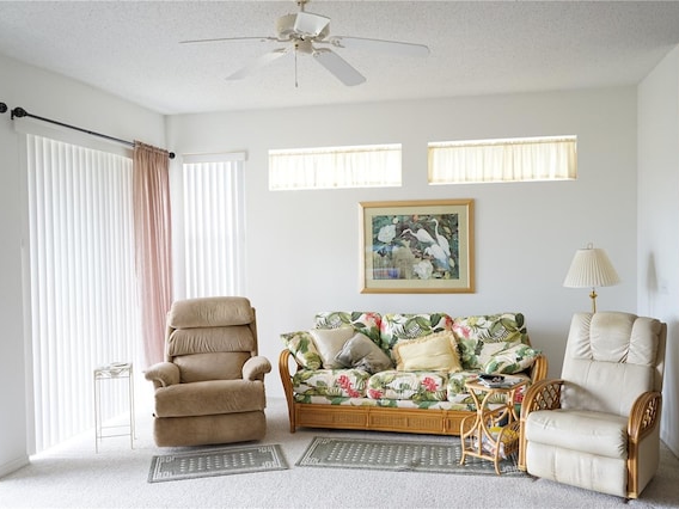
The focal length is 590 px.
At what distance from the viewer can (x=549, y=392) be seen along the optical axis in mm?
3856

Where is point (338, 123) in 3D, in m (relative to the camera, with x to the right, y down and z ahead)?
(0.00, -1.25, 5.61)

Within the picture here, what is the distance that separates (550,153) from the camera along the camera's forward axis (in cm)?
524

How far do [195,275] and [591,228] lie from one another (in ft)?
12.5

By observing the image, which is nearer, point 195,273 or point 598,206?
point 598,206

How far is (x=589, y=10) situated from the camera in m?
3.36

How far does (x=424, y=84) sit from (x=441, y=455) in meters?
2.94

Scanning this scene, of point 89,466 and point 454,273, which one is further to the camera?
point 454,273

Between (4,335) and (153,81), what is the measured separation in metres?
2.20

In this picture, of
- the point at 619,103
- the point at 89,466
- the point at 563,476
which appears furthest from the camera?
the point at 619,103

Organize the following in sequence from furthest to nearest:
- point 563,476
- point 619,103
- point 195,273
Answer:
1. point 195,273
2. point 619,103
3. point 563,476

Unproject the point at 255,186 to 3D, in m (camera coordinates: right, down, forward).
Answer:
(-0.84, -0.67, 5.85)

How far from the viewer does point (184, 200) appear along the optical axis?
604cm

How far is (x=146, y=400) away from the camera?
18.6ft

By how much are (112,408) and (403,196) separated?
320 cm

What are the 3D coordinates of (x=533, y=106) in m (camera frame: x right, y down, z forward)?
(1.74, -1.32, 5.22)

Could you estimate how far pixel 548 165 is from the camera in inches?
206

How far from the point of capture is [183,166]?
6046 mm

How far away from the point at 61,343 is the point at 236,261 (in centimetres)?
187

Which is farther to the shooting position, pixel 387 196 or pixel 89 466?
pixel 387 196

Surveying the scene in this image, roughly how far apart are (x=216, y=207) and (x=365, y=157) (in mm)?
1595

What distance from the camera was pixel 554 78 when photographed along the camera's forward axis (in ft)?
15.6

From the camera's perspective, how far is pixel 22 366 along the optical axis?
13.5 ft
